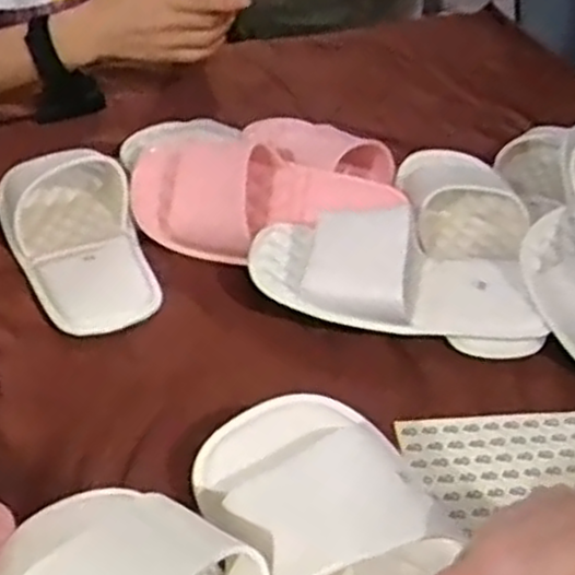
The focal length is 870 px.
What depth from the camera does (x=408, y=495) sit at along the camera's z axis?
46.7 centimetres

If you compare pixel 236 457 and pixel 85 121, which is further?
pixel 85 121

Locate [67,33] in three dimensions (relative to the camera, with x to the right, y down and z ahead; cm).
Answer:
(-22.0, -25.4, 88.9)

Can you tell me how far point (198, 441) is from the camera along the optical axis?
1.867ft

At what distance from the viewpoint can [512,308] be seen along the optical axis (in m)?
0.648

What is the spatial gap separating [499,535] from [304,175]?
0.404 m

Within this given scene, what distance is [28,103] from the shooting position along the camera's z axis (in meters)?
0.942

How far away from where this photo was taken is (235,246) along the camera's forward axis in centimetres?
71.5

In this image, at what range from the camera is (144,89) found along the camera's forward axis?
3.593ft

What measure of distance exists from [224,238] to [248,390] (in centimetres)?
16.5

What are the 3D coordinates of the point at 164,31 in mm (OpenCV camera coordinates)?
(-124, -258, 895)

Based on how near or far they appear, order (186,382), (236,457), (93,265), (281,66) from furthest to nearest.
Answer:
1. (281,66)
2. (93,265)
3. (186,382)
4. (236,457)

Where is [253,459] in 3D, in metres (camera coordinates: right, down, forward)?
(-0.021, 0.102, 0.511)

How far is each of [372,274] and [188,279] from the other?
163 mm

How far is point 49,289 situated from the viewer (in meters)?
0.686

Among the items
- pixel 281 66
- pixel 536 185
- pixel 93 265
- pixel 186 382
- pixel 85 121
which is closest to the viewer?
pixel 186 382

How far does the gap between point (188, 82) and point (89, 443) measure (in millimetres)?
620

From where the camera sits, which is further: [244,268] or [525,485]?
[244,268]

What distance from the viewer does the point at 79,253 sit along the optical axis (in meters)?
0.718

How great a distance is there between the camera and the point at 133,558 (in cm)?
41.9

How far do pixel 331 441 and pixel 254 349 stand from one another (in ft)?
0.511

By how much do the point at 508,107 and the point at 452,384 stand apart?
1.698ft

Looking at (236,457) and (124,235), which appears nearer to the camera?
(236,457)
